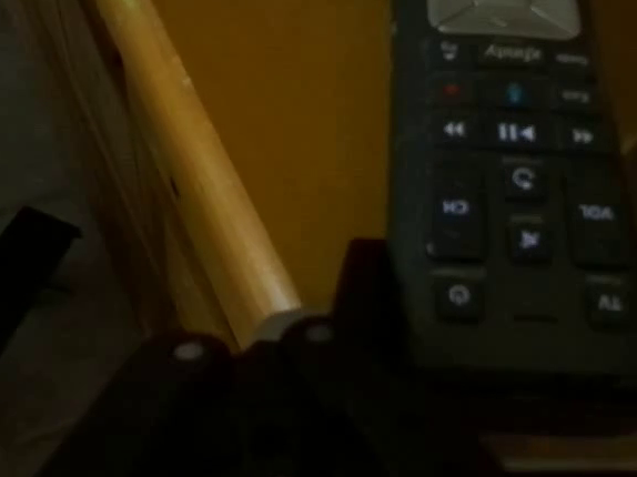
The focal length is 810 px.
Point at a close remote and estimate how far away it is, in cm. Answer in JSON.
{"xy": [509, 225], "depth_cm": 14.9}
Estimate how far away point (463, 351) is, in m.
0.136
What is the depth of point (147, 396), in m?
0.107
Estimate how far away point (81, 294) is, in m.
0.973
